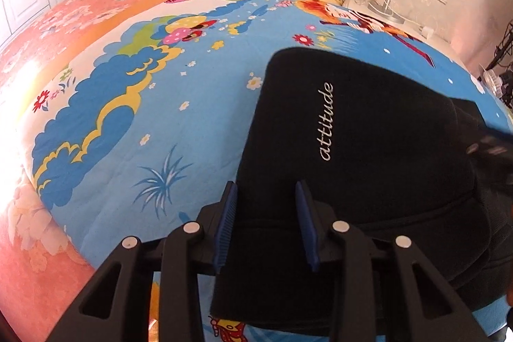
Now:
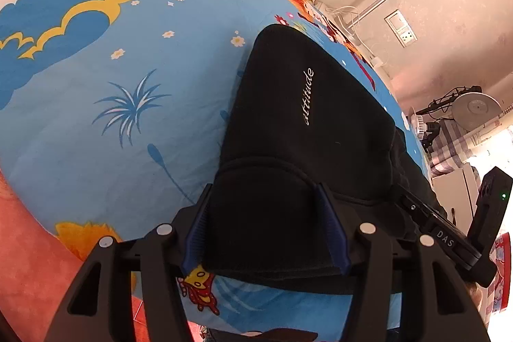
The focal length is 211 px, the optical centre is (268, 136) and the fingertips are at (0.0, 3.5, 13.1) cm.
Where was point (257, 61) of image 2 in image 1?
[265, 100]
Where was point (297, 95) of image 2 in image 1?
[313, 124]
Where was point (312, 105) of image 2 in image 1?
[335, 129]
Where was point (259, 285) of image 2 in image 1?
[287, 332]
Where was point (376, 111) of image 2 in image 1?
[421, 96]
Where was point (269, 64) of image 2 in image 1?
[277, 98]
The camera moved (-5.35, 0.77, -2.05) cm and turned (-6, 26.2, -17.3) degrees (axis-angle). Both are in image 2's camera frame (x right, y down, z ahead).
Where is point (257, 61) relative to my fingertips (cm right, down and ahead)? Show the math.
Match in image 1: (265, 100)
Lens distortion: small
With the camera's turn undone = (265, 100) rotated by (6, -26.2, 17.3) degrees = (178, 56)
Parallax in x = 178 - 257 = -79 px
Pixels from centre = 178 - 268 = -90 px
Depth = (focal length * move right - pixels from centre * move ahead) / parallax = (211 * (-5.35) - (-90) * (-2.05)) / (-79) = (-1128.85 - 184.5) / (-79) = -1313.35 / (-79) = 16.6 cm
Right of the camera ≈ -0.9 cm
Down from the camera ≈ -6.2 cm
Offset = (right, down, depth) - fingertips = (-0.9, -6.2, 16.6) - (0.0, 3.5, 13.1) = (-0.9, -9.7, 3.5) cm
Between the fingers? no
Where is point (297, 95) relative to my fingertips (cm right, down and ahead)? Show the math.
Match in image 1: (313, 124)
Lens distortion: small
With the camera's turn undone = (313, 124) rotated by (6, -26.2, 17.3) degrees = (221, 101)
Parallax in x = 221 - 297 = -76 px
Pixels from centre = 221 - 268 = -47 px
Depth = (focal length * move right - pixels from centre * move ahead) / parallax = (211 * (-5.35) - (-47) * (-2.05)) / (-76) = (-1128.85 - 96.35) / (-76) = -1225.2 / (-76) = 16.1 cm
Right of the camera = (x - centre x) * depth / focal length = (297 - 268) * 16.1 / 211 = 2.2 cm
Down from the camera = (y - centre y) * depth / focal length = (95 - 136) * 16.1 / 211 = -3.1 cm
Offset = (right, down, depth) - fingertips = (2.2, -3.1, 16.1) - (0.0, 3.5, 13.1) = (2.2, -6.6, 3.0) cm
Between the fingers? no
